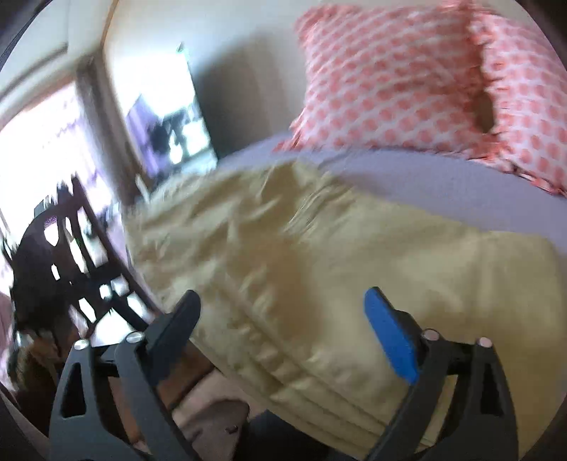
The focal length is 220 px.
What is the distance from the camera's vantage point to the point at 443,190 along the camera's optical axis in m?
0.215

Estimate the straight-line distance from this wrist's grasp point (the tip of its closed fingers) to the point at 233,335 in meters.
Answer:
0.052

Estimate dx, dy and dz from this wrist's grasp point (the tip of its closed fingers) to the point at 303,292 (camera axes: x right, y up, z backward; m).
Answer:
(0.014, -0.009, -0.028)

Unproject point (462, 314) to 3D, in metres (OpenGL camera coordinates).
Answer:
(0.119, -0.056, -0.100)

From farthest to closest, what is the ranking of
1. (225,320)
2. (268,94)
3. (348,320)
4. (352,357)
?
(268,94)
(225,320)
(348,320)
(352,357)

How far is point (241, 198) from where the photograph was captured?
0.294 metres

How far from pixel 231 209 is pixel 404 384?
26.1 cm

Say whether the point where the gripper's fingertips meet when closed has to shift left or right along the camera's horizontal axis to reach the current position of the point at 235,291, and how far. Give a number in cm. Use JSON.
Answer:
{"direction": "left", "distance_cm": 4.0}

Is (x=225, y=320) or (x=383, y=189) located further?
(x=383, y=189)

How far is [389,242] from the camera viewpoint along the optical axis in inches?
6.83

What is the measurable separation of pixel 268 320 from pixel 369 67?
0.493 m

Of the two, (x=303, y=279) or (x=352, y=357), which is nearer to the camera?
(x=352, y=357)

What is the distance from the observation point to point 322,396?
3.64 inches

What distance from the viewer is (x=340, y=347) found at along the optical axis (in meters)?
0.114

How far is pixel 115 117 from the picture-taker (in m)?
2.115

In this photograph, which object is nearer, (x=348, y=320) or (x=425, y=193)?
(x=348, y=320)

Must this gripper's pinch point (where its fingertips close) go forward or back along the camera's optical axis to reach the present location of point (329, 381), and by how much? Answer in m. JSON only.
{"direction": "back", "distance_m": 0.030}

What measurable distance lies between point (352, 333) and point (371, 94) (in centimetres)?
42.9

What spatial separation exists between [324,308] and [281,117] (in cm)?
76.5

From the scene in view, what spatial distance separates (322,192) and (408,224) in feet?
0.364

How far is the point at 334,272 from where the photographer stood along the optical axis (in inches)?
6.53

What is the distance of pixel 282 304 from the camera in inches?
6.00

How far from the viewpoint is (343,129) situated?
1.319 ft

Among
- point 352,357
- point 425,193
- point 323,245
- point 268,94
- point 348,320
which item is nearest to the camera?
point 352,357

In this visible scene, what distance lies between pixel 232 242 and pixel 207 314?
0.290 feet

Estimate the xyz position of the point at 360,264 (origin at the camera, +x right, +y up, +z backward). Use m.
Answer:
(0.061, -0.026, -0.165)

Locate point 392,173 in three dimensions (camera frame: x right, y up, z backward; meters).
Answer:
(0.155, 0.082, -0.277)
